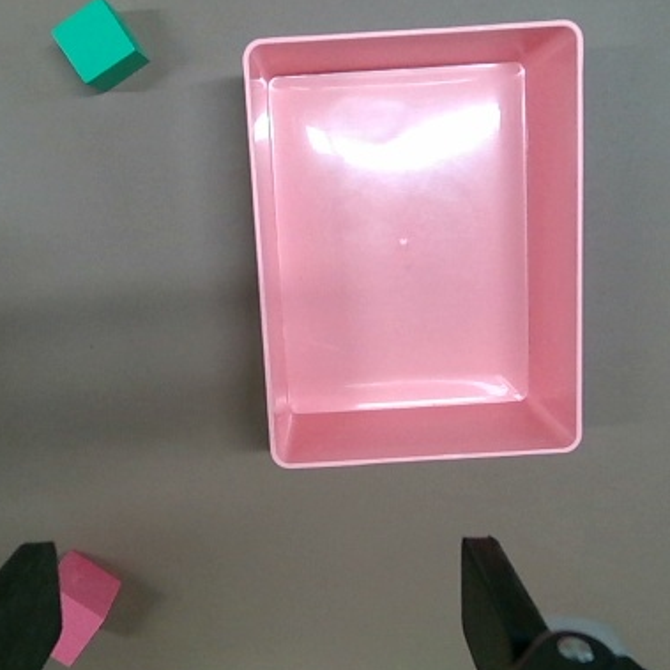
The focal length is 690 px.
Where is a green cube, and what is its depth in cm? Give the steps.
Position in the image: (99, 45)
Endpoints: (76, 13), (124, 81)
Apparent size = √((124 − 76)² + (81 − 13)²) = 83 px
Actual size ≈ 6.2 cm
Depth = focal length × actual size / apparent size = 690 × 6.2 / 83 = 51.5 cm
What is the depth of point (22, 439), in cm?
63.4
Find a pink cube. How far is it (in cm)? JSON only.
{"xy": [85, 603], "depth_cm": 60.4}
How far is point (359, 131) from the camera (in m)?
0.583
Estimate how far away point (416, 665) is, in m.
0.670
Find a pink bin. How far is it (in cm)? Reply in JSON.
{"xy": [409, 38], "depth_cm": 49.1}
